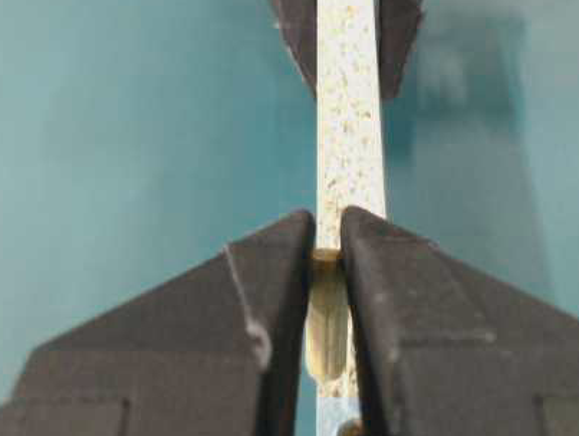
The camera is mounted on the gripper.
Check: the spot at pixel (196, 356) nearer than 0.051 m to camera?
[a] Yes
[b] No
[b]
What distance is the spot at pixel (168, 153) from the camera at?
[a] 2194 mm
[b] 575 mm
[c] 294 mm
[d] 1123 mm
[c]
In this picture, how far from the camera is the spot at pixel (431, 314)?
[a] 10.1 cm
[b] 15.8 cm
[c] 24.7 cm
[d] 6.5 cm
[a]
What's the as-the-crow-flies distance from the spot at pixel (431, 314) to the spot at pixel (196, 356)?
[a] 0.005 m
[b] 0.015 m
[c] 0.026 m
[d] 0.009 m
[c]
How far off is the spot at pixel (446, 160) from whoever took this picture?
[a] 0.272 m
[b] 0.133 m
[a]
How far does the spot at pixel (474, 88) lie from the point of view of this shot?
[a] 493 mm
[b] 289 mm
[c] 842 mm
[b]
